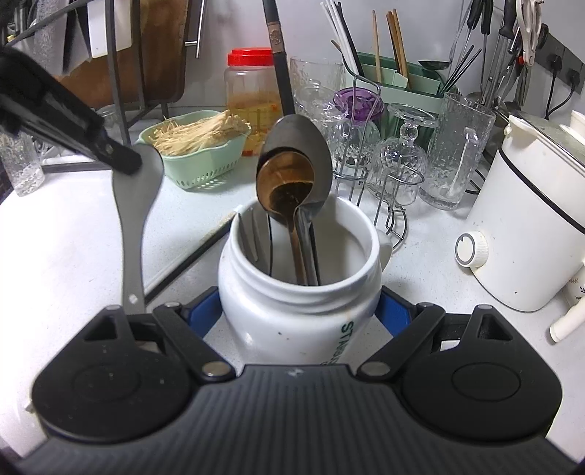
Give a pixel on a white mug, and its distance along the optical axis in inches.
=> x=292, y=321, 3.5 inches
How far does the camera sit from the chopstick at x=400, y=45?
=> Approx. 11.8 inches.
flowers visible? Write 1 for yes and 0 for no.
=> 0
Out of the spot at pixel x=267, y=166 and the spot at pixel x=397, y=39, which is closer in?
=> The spot at pixel x=267, y=166.
